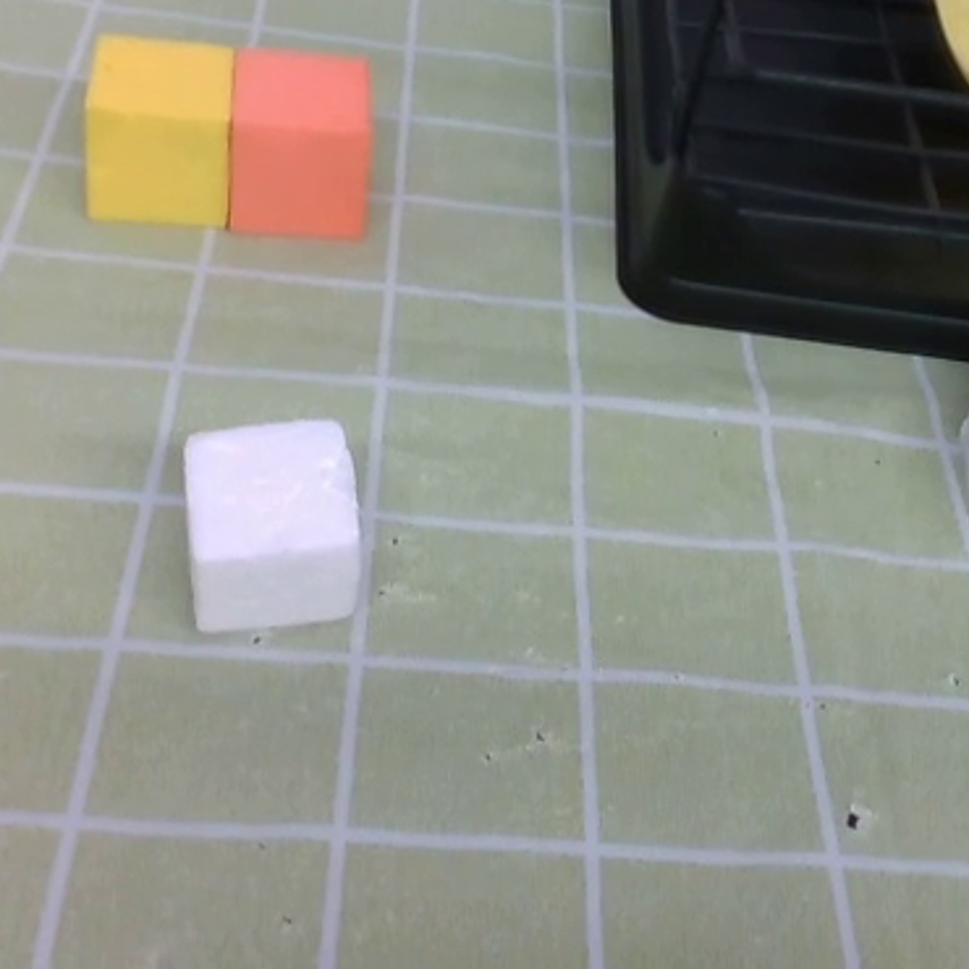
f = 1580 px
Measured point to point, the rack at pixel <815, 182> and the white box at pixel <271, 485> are 18.9cm apart.
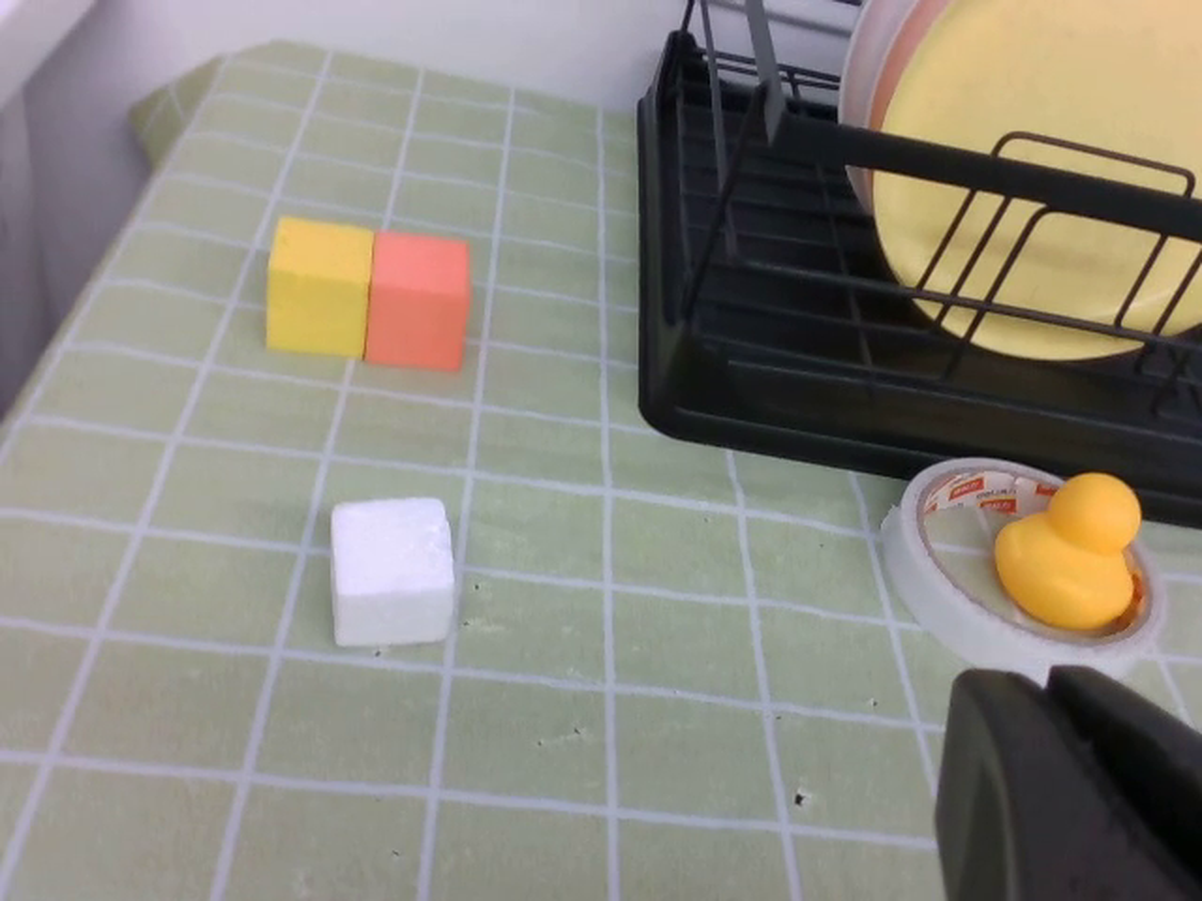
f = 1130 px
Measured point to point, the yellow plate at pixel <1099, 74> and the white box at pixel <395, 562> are 33.6cm apart.
